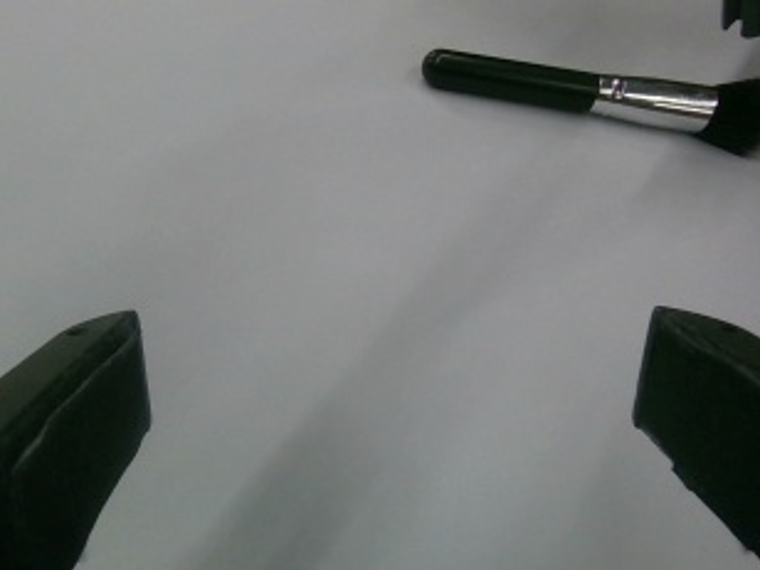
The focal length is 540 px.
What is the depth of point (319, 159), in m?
0.222
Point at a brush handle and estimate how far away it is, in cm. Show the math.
Position in the image: (539, 85)
Opposite edges: (422, 67), (595, 94)
Span in the image = √((595 − 422)² + (94 − 67)²) = 175 px
Physical span ≈ 7.8 cm
Distance from the camera = focal length × physical span ÷ span in the image = 540 × 7.8 ÷ 175 = 24.1 cm
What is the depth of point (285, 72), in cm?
25.2
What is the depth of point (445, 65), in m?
0.243
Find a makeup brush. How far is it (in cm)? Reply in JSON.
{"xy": [736, 114], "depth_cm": 23.2}
